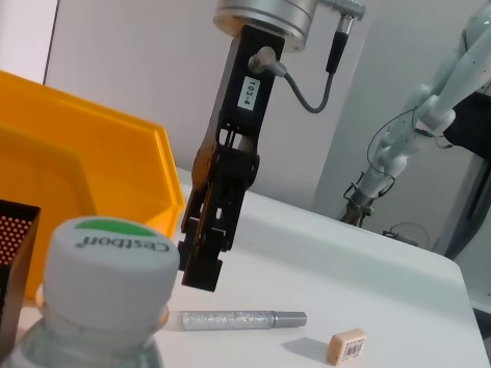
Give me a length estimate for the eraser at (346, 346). 3.5 centimetres
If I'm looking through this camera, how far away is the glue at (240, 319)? 49.0 centimetres
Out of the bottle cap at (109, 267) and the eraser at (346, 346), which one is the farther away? the eraser
